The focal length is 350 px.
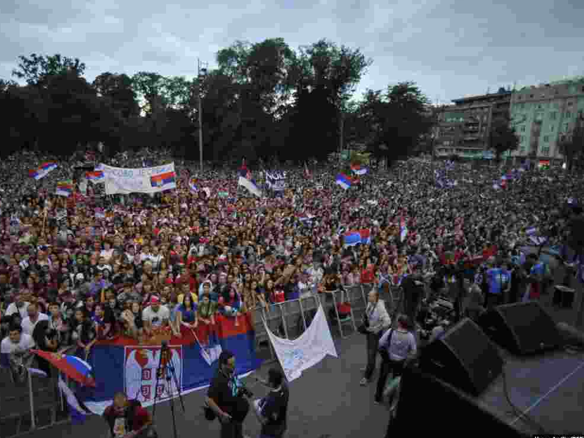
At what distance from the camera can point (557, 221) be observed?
19.1 metres

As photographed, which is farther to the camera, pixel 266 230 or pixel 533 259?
pixel 266 230

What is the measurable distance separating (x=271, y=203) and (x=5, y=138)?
44.1m

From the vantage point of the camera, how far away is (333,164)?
49.9 m

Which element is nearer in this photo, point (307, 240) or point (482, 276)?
point (482, 276)

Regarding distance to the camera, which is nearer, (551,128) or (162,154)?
(162,154)

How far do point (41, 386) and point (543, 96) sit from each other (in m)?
95.8

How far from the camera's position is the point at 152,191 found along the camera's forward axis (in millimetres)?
17060

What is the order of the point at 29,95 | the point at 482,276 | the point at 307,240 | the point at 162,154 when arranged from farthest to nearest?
the point at 162,154 > the point at 29,95 > the point at 307,240 > the point at 482,276

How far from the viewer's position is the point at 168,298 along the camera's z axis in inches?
272

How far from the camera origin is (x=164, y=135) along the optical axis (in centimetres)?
4593

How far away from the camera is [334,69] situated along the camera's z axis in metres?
46.7

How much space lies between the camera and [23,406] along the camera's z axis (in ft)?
16.2

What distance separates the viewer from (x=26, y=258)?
29.0 ft

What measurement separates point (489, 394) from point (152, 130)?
67.4m

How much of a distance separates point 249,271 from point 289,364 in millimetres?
3265

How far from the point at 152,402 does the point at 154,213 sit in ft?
33.7

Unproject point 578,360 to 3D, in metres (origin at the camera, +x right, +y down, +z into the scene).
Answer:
(2.50, 1.23, 3.05)

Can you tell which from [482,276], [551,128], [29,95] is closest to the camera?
[482,276]

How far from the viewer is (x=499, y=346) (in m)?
3.27

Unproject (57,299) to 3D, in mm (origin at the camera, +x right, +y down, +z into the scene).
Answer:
(-4609, 1576, 6933)

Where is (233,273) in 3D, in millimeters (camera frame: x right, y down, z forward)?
(-1402, 1296, 8406)

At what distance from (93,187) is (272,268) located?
55.7 ft
